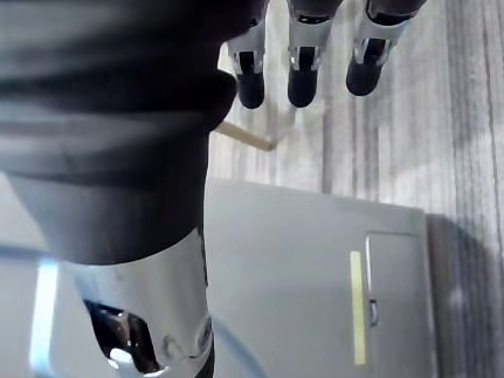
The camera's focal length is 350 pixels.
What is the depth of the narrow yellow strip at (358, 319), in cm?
29.2
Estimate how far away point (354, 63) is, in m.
0.150
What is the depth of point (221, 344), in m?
0.226
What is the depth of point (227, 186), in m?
0.256
